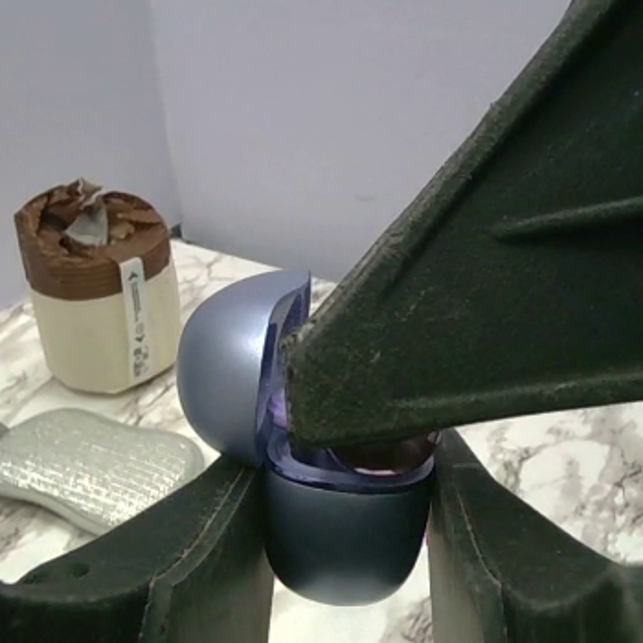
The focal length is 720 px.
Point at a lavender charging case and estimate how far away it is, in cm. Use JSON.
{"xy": [348, 526], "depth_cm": 10.5}
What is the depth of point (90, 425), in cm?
50.6
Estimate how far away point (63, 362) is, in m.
0.55
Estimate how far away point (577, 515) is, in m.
0.46
